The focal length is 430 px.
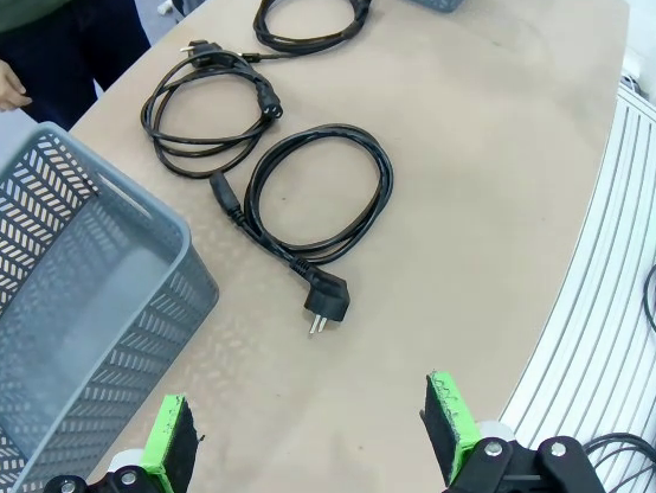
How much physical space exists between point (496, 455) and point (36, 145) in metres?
0.424

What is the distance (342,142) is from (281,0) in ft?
0.890

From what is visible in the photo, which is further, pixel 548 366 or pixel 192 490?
pixel 548 366

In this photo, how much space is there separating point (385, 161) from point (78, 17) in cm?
68.5

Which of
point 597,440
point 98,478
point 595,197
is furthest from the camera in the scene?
point 595,197

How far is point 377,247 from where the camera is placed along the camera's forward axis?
41.0 cm

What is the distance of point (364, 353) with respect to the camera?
1.227 ft

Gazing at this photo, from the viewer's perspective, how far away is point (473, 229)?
0.416 m

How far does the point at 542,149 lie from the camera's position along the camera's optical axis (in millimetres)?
452

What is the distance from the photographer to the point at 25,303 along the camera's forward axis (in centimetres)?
38.7

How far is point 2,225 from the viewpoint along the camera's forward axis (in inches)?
13.26

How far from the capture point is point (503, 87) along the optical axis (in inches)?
19.06

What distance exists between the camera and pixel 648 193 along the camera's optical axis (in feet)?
1.950

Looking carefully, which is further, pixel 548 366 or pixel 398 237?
pixel 548 366

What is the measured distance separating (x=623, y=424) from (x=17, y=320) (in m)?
0.784

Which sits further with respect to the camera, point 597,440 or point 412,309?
point 597,440

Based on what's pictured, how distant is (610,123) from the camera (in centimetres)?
47.0

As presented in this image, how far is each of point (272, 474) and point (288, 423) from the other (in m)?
0.049

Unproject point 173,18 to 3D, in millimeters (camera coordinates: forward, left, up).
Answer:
(1744, 717, 1087)

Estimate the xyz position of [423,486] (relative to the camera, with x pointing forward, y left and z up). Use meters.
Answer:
(0.330, -0.086, -0.209)

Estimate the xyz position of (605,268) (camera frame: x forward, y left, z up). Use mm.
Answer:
(549, -416, -29)

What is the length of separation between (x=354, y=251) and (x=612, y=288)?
422mm

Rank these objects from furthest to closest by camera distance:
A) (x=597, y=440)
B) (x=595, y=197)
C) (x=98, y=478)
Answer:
(x=595, y=197), (x=597, y=440), (x=98, y=478)
